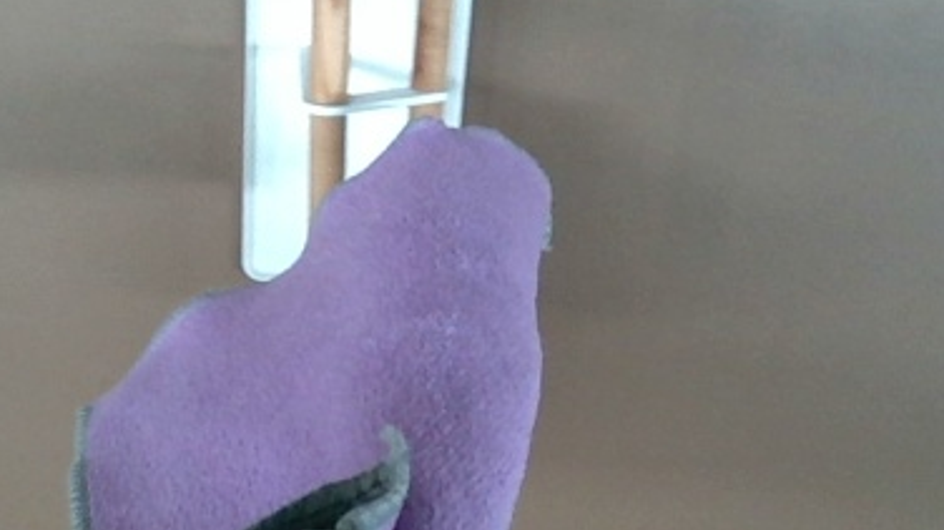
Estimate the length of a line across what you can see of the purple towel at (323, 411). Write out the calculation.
Real size ≈ 7.8 cm
Opposite edges: (137, 368), (526, 459)
Size in pixels = sqrt((526 - 137)^2 + (459 - 368)^2) = 400 px
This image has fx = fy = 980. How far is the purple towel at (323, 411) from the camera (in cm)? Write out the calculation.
Distance = focal length * real size / size in pixels = 980 * 7.8 / 400 = 19.1 cm
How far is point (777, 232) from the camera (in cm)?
53.3
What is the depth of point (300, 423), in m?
0.174
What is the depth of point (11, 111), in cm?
47.6
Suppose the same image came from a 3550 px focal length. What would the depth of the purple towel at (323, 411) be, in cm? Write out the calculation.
Distance = focal length * real size / size in pixels = 3550 * 7.8 / 400 = 69.2 cm
